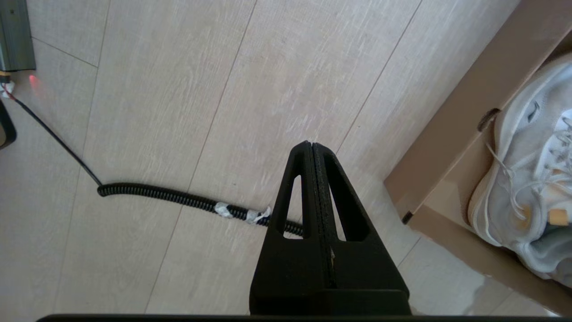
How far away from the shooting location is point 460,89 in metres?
0.36

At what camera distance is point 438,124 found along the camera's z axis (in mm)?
368

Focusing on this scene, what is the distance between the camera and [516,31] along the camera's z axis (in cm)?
31.1

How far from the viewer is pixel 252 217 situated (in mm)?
453

